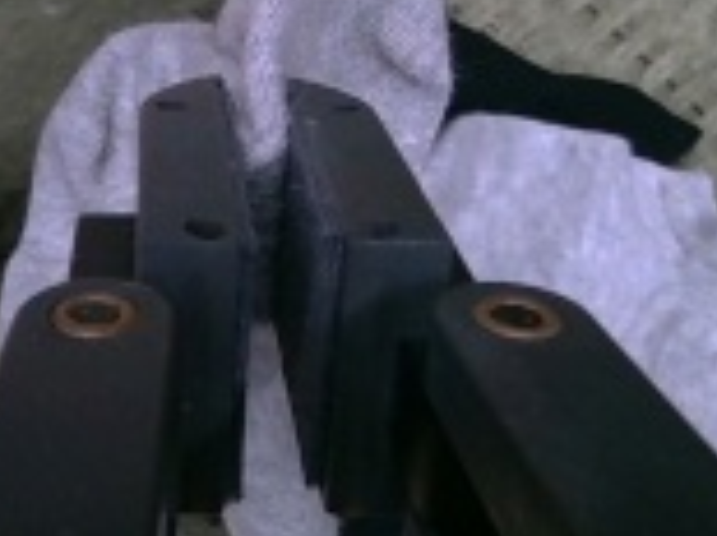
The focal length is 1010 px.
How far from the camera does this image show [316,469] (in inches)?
3.71

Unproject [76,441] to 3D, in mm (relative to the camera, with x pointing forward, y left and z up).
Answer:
(63, 18, -11)

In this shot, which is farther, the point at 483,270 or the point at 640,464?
the point at 483,270

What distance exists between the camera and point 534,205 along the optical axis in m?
0.27

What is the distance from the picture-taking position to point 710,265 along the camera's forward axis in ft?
0.91

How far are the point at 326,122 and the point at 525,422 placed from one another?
4.9 centimetres

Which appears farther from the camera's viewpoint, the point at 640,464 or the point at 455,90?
the point at 455,90

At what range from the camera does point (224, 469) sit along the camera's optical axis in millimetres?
91

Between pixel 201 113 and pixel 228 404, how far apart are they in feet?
0.12

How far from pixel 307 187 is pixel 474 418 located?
0.104ft

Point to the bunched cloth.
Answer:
(377, 11)

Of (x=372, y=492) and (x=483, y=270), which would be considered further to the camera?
(x=483, y=270)

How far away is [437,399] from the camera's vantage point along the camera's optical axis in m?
0.08

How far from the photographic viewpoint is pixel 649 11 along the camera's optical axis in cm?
30.1

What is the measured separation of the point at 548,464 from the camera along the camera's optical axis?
65mm

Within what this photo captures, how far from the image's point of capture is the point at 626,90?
284 millimetres

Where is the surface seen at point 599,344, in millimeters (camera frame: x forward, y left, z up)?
(78, -17, -5)

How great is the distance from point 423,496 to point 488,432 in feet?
0.06
